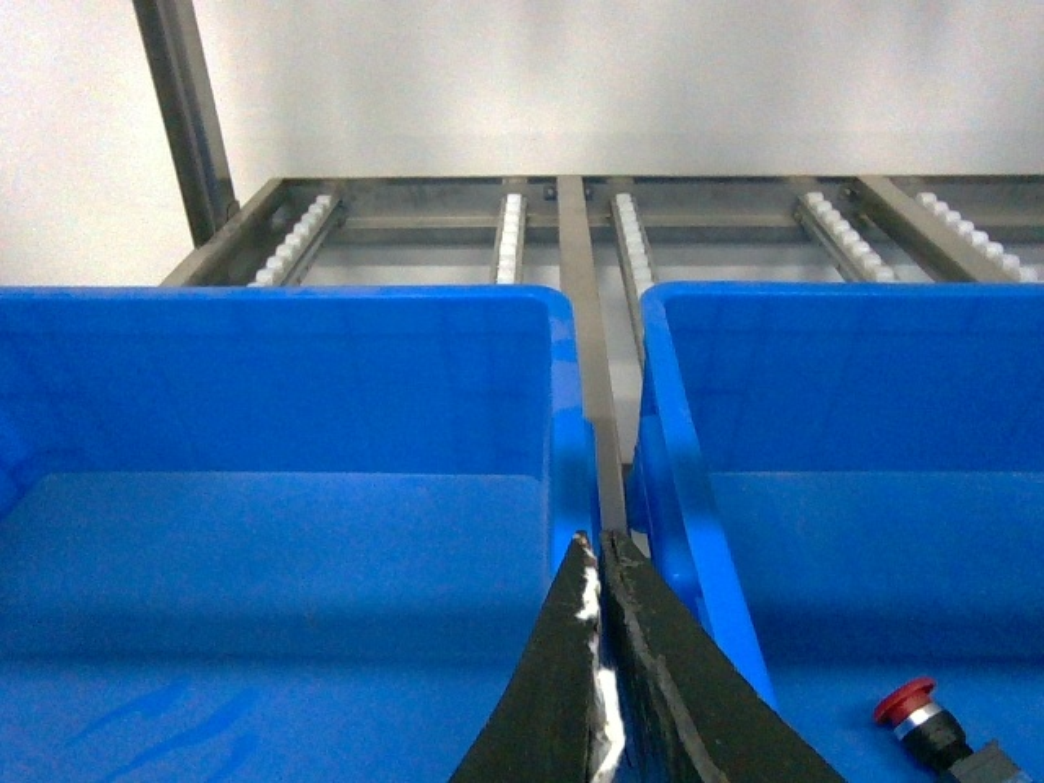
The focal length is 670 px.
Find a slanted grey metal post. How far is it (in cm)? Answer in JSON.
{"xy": [183, 113], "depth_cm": 78.9}
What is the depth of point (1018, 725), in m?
0.360
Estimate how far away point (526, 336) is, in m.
0.412
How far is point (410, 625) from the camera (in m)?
0.402
